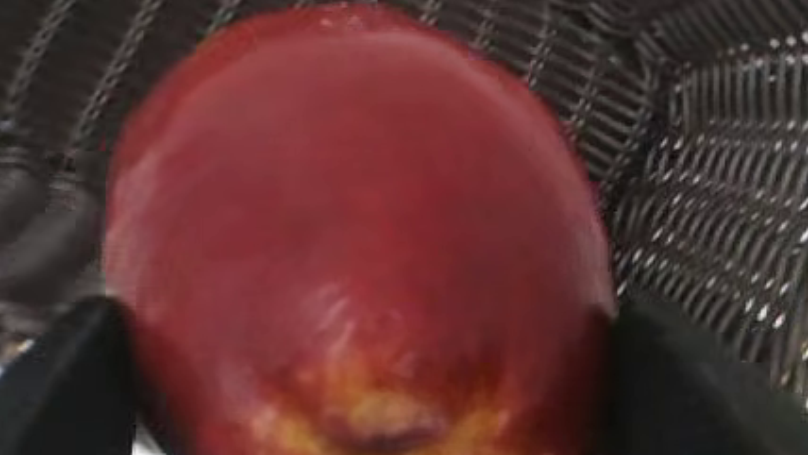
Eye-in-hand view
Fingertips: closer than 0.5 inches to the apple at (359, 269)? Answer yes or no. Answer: No
